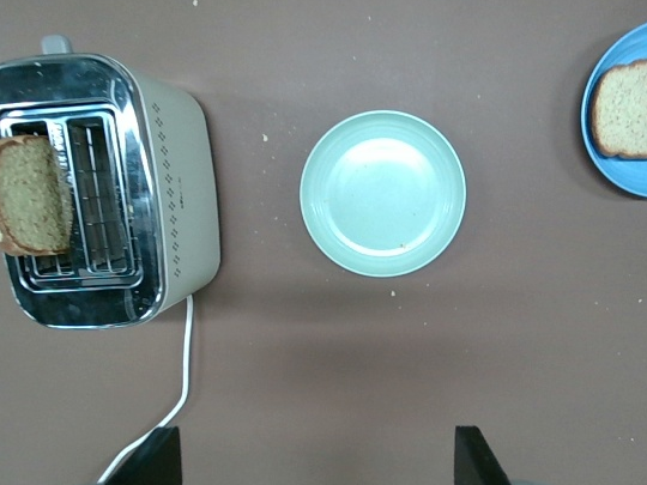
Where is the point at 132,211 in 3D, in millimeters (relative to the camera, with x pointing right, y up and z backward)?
(-172, 28, -430)

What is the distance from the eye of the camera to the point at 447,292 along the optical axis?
1.933 feet

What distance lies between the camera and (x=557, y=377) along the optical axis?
0.588 metres

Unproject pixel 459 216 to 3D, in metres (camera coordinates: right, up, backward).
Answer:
(0.164, 0.032, -0.553)

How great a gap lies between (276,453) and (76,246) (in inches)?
15.50

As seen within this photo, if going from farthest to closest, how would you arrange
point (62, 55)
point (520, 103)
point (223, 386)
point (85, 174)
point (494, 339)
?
point (223, 386) > point (494, 339) > point (520, 103) > point (85, 174) > point (62, 55)

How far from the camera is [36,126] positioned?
432 millimetres

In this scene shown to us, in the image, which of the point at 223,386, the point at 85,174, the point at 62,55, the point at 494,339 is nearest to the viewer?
the point at 62,55

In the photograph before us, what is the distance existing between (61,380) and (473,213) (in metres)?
0.610

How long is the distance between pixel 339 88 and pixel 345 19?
0.079 meters

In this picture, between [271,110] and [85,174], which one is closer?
[85,174]

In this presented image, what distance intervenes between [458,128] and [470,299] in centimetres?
21.6

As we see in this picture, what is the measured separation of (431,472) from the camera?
0.625 m

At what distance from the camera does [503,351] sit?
1.939 feet

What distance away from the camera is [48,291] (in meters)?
0.447

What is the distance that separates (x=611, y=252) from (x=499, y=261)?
0.460 ft

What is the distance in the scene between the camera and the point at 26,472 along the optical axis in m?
0.692

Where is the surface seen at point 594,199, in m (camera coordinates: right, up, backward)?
(0.335, 0.053, -0.554)

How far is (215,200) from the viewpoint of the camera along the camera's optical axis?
22.94 inches

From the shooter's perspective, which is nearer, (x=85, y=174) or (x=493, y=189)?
(x=85, y=174)

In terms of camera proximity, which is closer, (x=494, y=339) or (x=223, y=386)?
(x=494, y=339)

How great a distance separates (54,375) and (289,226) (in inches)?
15.76

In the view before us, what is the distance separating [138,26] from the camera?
588 mm
